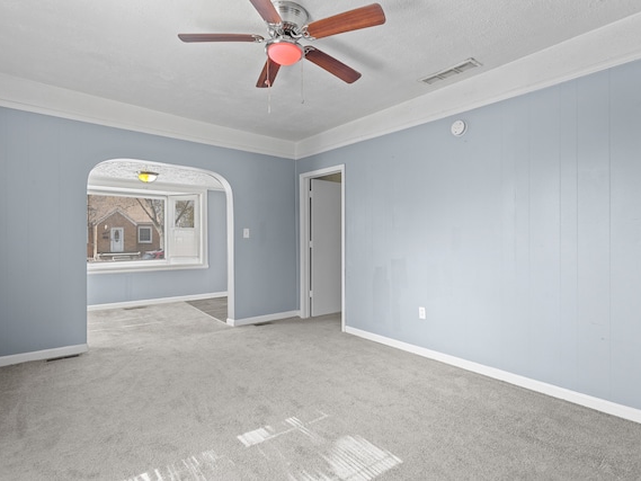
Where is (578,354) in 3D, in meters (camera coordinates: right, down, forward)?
(1.89, 0.83, 2.59)

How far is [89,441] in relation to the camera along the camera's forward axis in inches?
82.7

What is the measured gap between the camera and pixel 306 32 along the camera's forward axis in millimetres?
2035

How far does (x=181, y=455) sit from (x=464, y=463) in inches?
61.1

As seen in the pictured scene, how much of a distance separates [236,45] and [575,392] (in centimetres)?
361

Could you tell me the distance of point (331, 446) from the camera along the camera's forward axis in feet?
6.75

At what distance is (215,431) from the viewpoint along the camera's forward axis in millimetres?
2207

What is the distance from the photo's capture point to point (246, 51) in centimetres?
276

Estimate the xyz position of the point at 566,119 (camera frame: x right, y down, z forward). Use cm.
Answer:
(183, -90, 264)

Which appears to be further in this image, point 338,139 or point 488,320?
point 338,139

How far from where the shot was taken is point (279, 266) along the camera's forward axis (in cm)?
527

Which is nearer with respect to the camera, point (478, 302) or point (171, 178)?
point (478, 302)

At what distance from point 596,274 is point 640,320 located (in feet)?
1.21

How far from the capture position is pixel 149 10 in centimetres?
226

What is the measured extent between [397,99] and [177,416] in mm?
3497

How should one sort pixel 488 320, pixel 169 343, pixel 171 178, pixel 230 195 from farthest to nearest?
pixel 171 178, pixel 230 195, pixel 169 343, pixel 488 320

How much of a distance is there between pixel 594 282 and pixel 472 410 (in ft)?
4.12

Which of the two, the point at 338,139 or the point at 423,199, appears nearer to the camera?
the point at 423,199

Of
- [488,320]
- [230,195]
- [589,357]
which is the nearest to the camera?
[589,357]

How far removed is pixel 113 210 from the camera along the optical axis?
6510 mm

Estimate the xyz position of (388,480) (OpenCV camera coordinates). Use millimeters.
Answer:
(339, 1206, 1773)

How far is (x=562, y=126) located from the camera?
8.70 feet

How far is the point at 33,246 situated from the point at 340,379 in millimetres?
3215
